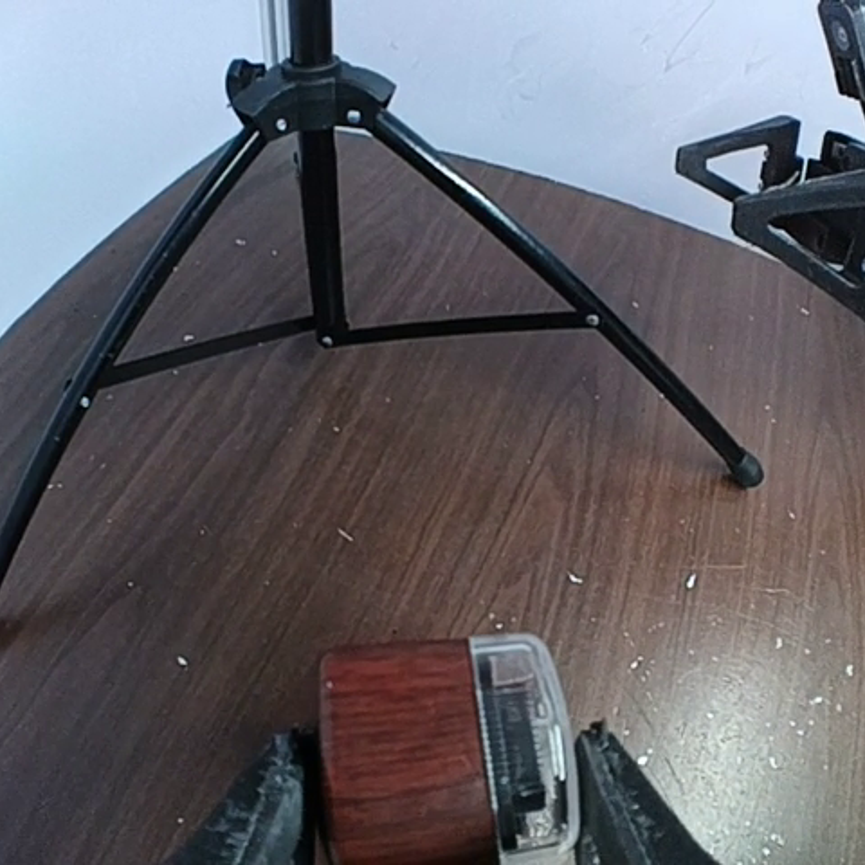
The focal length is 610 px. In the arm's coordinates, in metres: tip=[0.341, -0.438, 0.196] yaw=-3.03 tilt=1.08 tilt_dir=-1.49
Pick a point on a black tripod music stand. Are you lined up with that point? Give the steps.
Black tripod music stand: pixel (310, 94)
Spot straight below the gripper: (444, 759)
Gap right in the picture ≈ -0.058 m
Gap up in the picture ≈ 0.235 m
Picture right, in the arm's axes = (cos(yaw), sin(yaw)) = (cos(-3.03), sin(-3.03)) = (-0.994, -0.111)
Picture up, in the arm's axes = (-sin(yaw), cos(yaw)) = (0.111, -0.994)
Move = gap right × picture right + gap up × picture up = -0.058 × (-0.994, -0.111) + 0.235 × (0.111, -0.994) = (0.084, -0.227) m
New position = tip + move = (0.341, -0.438) + (0.084, -0.227) = (0.425, -0.665) m
Distance to move = √(0.084² + (-0.227)²) = 0.242 m
Lined up (within 0.02 m)? 0.242 ≥ 0.02, so no
